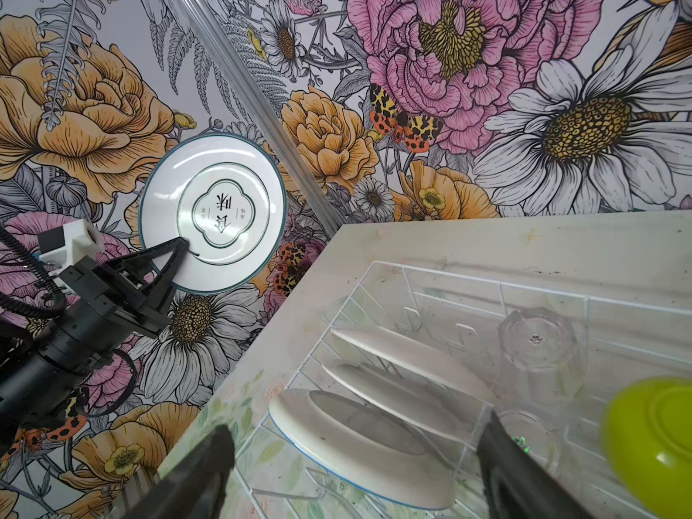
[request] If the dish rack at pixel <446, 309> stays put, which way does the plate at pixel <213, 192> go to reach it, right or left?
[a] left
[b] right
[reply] [b]
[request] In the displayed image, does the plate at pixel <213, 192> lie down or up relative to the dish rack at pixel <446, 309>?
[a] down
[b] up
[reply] [b]
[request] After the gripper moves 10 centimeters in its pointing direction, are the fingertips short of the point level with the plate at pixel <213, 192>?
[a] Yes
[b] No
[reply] [a]
